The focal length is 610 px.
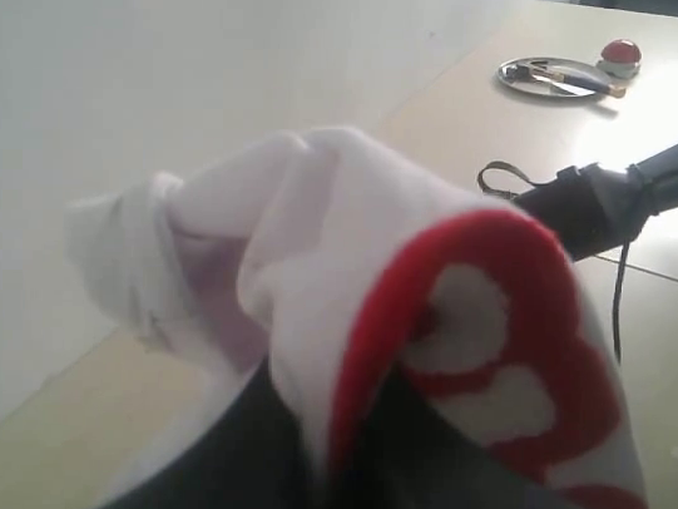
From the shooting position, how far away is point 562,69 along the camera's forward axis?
1566 millimetres

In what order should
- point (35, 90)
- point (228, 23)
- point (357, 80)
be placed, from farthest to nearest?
1. point (357, 80)
2. point (228, 23)
3. point (35, 90)

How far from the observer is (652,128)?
1.307 m

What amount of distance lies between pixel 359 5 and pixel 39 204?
2.268 ft

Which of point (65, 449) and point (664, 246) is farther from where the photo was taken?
point (664, 246)

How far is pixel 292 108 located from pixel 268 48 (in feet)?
0.412

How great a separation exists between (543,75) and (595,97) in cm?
15.2

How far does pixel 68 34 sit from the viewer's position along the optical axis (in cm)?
62.2

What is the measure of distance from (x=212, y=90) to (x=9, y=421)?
0.476 metres

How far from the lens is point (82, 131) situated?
0.670 meters

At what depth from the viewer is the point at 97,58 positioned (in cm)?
66.0

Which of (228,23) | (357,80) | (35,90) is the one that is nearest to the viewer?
(35,90)

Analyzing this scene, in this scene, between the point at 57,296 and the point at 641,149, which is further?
the point at 641,149

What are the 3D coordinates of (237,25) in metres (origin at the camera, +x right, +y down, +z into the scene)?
(-0.139, -0.313, 0.838)

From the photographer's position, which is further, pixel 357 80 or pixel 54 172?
pixel 357 80

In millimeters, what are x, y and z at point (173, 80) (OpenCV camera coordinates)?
(-207, -217, 765)

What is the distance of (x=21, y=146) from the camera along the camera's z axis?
615 mm

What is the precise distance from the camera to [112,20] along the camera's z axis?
0.663m

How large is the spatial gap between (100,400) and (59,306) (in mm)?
121

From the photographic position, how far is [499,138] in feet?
4.169

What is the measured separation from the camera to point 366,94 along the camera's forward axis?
122.8cm

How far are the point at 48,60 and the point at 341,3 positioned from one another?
573 millimetres

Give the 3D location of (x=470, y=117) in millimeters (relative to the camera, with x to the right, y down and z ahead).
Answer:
(287, -300, 1354)
